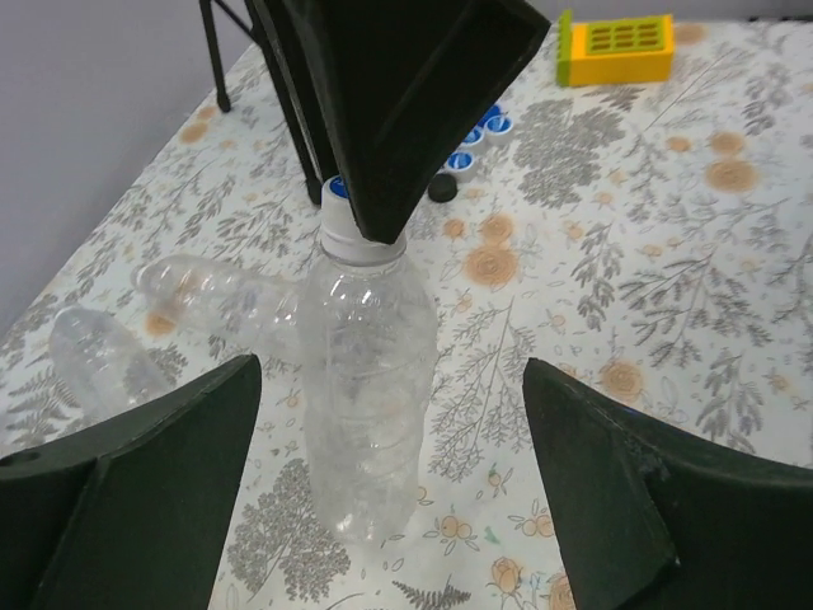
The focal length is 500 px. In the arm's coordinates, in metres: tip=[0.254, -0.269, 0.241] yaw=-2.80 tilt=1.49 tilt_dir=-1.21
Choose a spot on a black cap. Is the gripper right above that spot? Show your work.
Black cap: at (441, 189)
Where the gripper would land: (465, 525)
Error right in the image ~ 0.000 m
Error up in the image ~ 0.295 m
Image right, in the arm's axes = (cos(yaw), sin(yaw)) = (cos(-2.80), sin(-2.80)) = (-0.942, -0.335)
Image up, in the arm's axes = (-sin(yaw), cos(yaw)) = (0.335, -0.942)
Move = error right * image right + error up * image up = 0.000 * (-0.942, -0.335) + 0.295 * (0.335, -0.942) = (0.099, -0.278) m
Target = tip + move = (0.254, -0.269) + (0.099, -0.278) = (0.353, -0.547) m
Length of the move = sqrt(0.099**2 + (-0.278)**2) = 0.295 m
Lined up (within 0.02 m)? 0.295 >= 0.02, so no
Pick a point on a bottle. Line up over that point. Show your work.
Bottle: at (111, 375)
Where the gripper would land: (465, 525)
Error right in the image ~ -0.315 m
Error up in the image ~ 0.138 m
Image right, in the arm's axes = (cos(yaw), sin(yaw)) = (cos(-2.80), sin(-2.80)) = (-0.942, -0.335)
Image up, in the arm's axes = (-sin(yaw), cos(yaw)) = (0.335, -0.942)
Move = error right * image right + error up * image up = -0.315 * (-0.942, -0.335) + 0.138 * (0.335, -0.942) = (0.343, -0.024) m
Target = tip + move = (0.254, -0.269) + (0.343, -0.024) = (0.597, -0.293) m
Length of the move = sqrt(0.343**2 + (-0.024)**2) = 0.344 m
Already lined up (within 0.02 m)? 0.344 >= 0.02, so no
